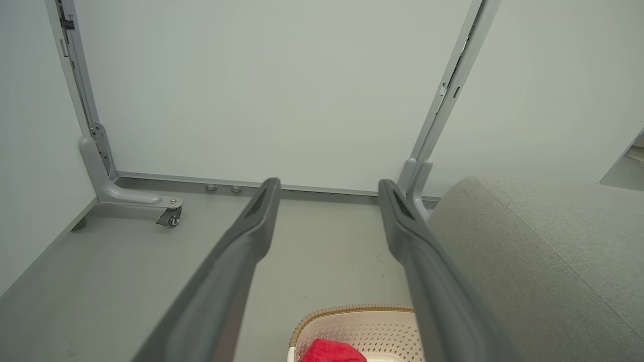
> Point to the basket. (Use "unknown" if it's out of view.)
(x=352, y=327)
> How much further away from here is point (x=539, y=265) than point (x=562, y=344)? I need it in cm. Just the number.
6.6
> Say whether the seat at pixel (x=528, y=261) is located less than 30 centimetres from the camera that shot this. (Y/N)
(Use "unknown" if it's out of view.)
N
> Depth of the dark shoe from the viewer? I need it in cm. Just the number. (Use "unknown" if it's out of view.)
unknown
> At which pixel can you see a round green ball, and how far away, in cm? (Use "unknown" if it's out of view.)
unknown
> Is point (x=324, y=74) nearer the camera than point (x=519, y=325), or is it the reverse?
point (x=519, y=325)
